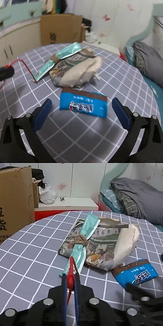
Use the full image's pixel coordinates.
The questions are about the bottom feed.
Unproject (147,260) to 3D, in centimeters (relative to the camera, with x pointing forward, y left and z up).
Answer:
(23.7, -14.3, -3.4)

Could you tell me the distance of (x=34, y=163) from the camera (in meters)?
1.087

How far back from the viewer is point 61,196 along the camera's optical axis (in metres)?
1.429

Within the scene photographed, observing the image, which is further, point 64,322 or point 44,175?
point 44,175

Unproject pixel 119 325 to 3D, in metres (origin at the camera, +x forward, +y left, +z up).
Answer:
(0.067, -0.027, -0.054)

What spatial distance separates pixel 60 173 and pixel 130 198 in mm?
828

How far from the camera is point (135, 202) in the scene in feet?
3.203

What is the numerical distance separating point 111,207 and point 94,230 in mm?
1120

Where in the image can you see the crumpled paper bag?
(107, 245)

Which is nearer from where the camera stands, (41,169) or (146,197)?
(146,197)

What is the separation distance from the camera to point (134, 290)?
14.1 cm

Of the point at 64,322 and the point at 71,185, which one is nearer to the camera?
the point at 64,322

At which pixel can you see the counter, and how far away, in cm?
[20, 257], 21.7 cm

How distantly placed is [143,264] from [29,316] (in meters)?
0.225

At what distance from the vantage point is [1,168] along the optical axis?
0.888m

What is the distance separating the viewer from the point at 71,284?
0.376 feet

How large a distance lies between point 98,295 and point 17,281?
0.132 m

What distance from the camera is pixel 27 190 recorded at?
0.722 metres

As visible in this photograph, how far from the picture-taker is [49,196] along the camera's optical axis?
3.921 ft
